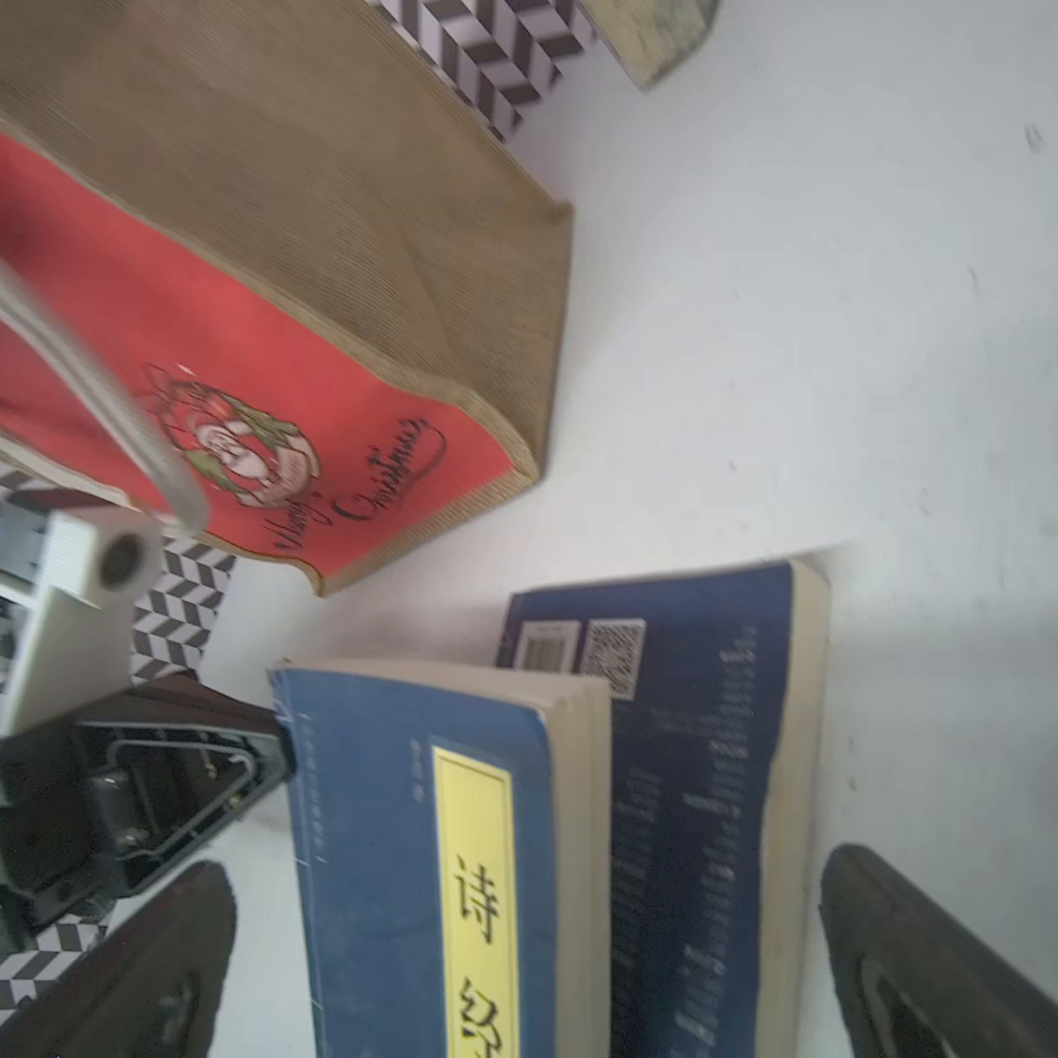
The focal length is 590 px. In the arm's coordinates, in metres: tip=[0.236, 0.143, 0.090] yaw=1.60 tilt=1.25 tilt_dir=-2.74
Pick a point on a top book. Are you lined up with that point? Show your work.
Top book: at (377, 826)
Going straight down, the gripper lands at: (707, 918)
Offset right in the picture: about -0.059 m
Offset up in the picture: about 0.020 m
Picture right, in the arm's axes = (cos(yaw), sin(yaw)) = (cos(1.60), sin(1.60)) = (-0.029, 1.000)
Picture up, in the arm's axes = (-sin(yaw), cos(yaw)) = (-1.000, -0.029)
Move = offset right * picture right + offset up * picture up = -0.059 * (-0.029, 1.000) + 0.020 * (-1.000, -0.029) = (-0.018, -0.060) m
Target = tip + move = (0.236, 0.143) + (-0.018, -0.060) = (0.218, 0.083) m
Distance to move = sqrt((-0.018)^2 + (-0.060)^2) = 0.063 m
Lined up (within 0.02 m)? 0.063 >= 0.02, so no
